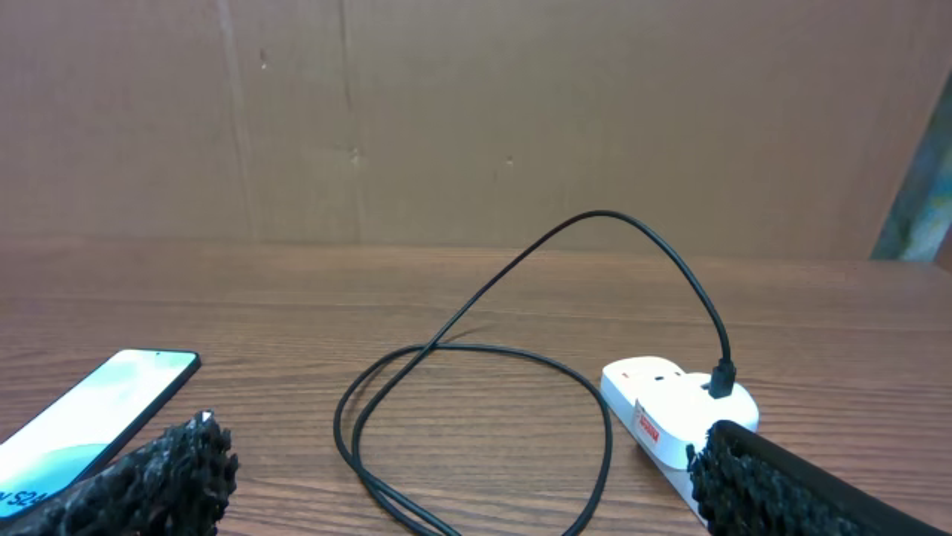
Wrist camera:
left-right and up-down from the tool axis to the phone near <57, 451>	27 centimeters left and 17 centimeters down.
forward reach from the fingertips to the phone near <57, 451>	16 centimeters.
